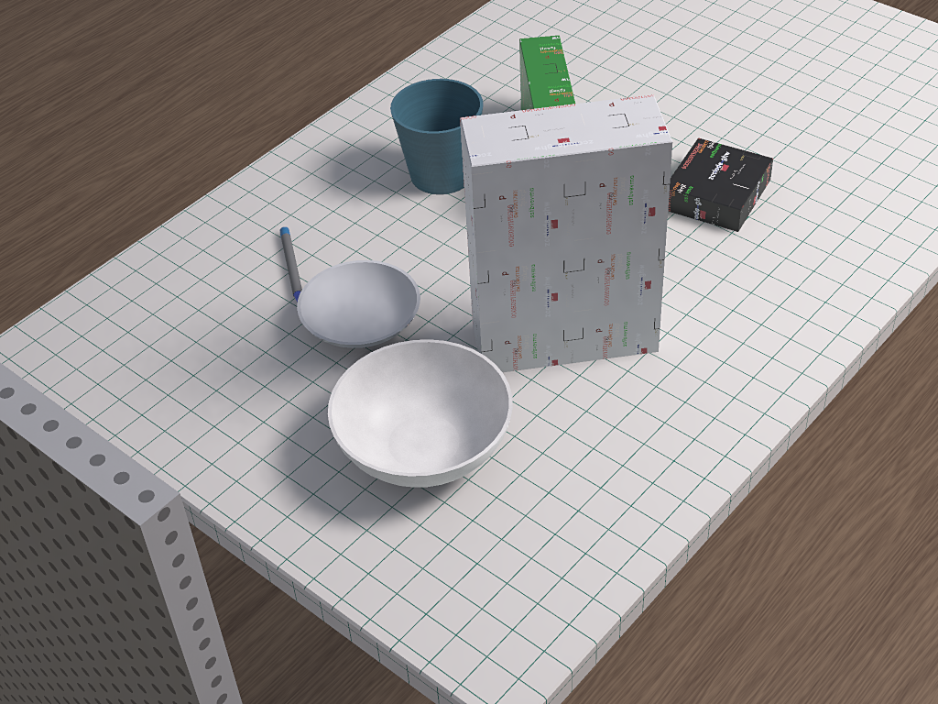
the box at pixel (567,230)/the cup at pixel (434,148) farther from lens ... the cup
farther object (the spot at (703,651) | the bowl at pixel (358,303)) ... the spot at (703,651)
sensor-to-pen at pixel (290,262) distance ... 1.32m
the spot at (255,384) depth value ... 1.23m
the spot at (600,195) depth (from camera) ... 1.10m
